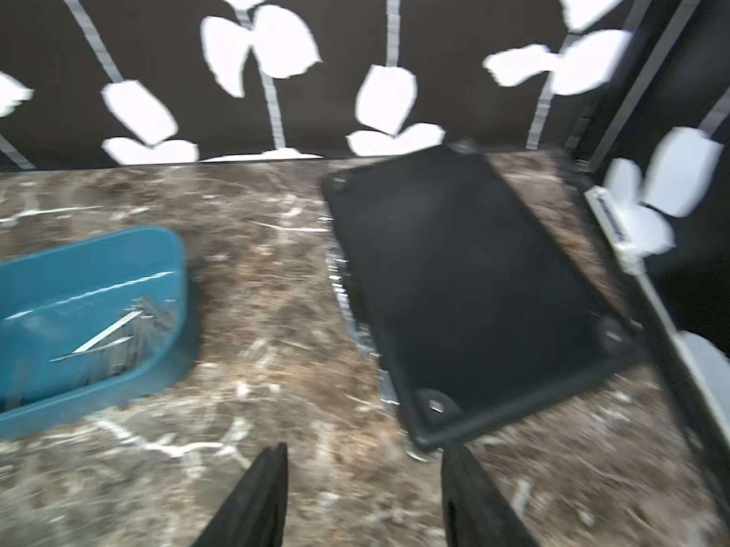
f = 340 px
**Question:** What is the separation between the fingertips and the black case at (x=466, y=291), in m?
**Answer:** 0.233 m

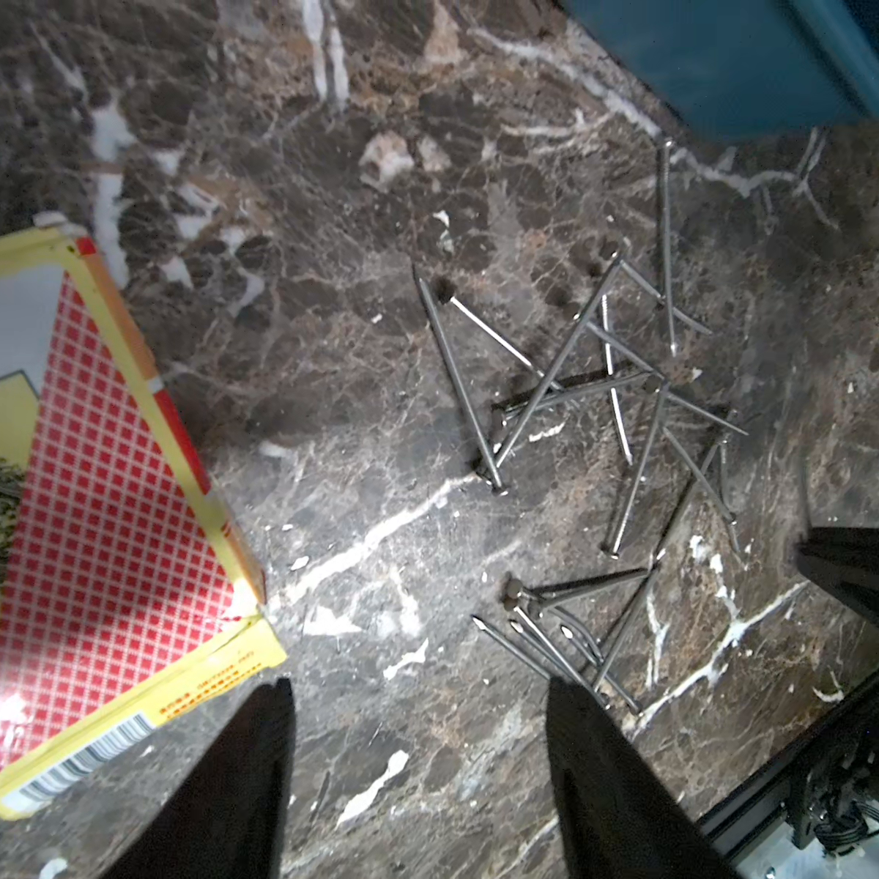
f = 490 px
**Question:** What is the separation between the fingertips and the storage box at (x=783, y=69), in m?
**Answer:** 0.181 m

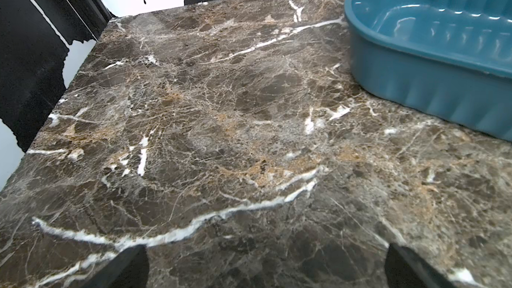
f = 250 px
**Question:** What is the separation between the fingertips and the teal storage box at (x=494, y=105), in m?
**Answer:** 0.165 m

